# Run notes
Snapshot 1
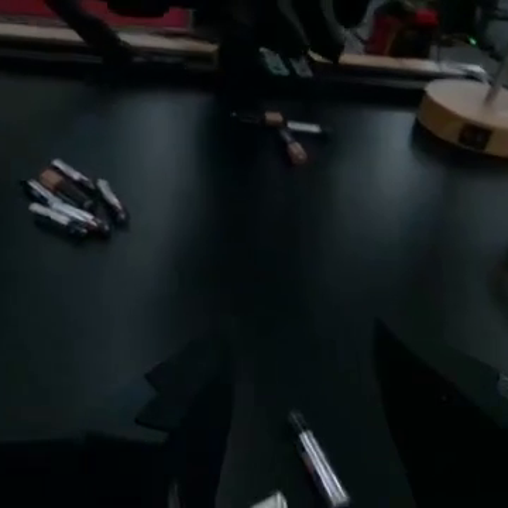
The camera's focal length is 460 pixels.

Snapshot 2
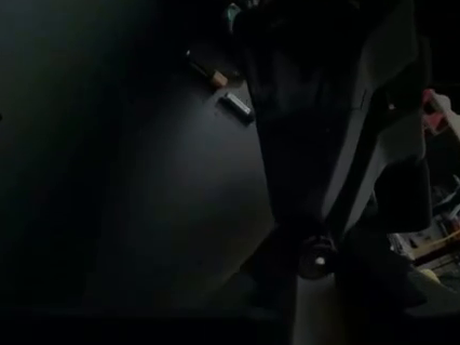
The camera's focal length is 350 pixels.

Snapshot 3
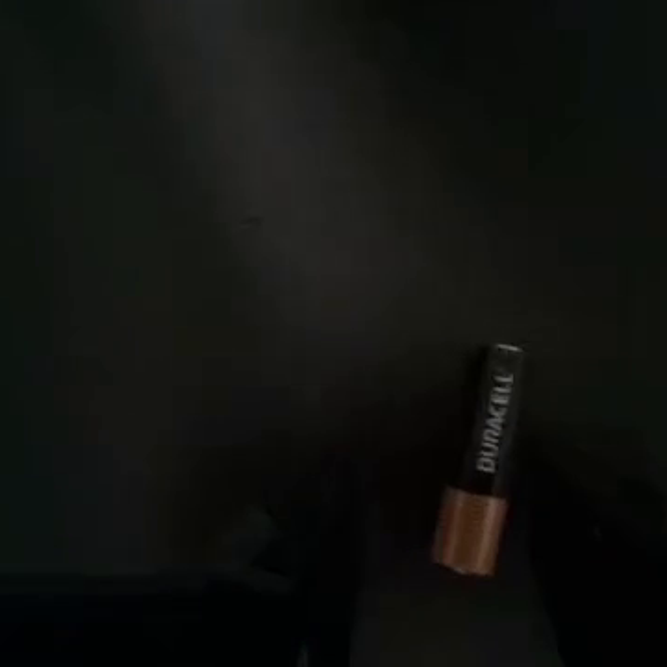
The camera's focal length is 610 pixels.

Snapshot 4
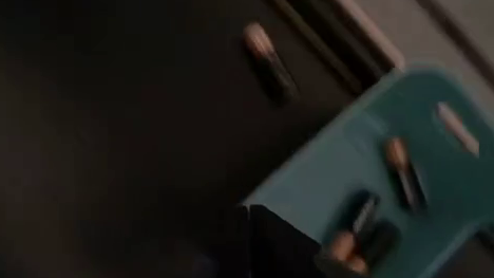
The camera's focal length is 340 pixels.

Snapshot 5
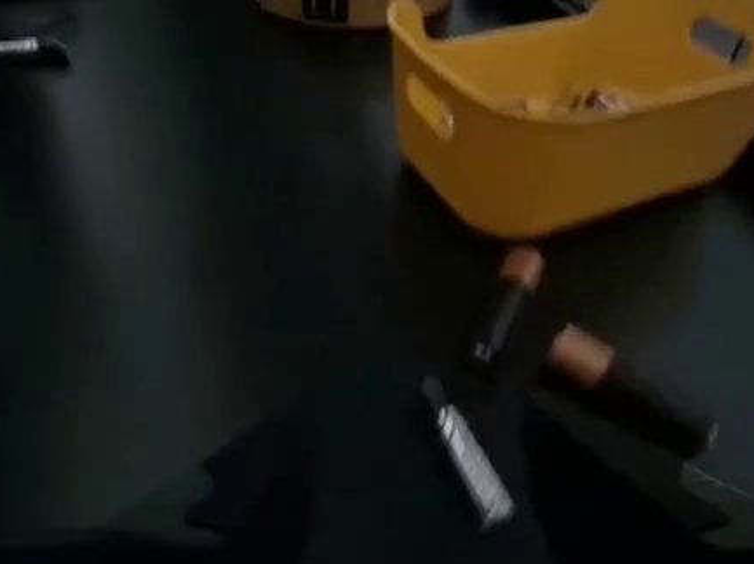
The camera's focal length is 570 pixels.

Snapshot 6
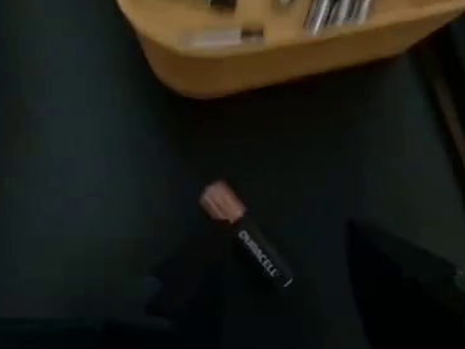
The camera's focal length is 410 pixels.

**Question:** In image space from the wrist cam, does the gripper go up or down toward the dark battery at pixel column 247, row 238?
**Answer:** down

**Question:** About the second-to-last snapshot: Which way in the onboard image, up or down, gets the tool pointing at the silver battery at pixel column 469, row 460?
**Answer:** down

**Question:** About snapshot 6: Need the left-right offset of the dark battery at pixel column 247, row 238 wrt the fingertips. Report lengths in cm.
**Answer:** 1.0 left

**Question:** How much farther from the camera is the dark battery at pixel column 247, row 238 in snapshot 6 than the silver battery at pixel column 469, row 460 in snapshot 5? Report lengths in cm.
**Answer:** 2.4

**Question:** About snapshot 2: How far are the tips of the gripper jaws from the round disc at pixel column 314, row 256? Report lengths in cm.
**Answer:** 2.2

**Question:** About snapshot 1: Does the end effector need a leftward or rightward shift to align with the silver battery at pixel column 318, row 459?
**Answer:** right

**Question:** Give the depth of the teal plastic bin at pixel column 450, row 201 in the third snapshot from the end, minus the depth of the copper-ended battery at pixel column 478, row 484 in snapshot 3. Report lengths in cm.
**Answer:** 7.5

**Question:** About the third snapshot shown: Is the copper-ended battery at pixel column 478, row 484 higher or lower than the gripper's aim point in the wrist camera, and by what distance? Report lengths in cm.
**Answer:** 2.5 down

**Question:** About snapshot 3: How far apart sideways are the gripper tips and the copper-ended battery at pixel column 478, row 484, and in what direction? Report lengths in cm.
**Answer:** 1.1 right

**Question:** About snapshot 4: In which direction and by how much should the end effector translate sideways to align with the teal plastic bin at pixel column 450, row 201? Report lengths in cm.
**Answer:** 13.9 right

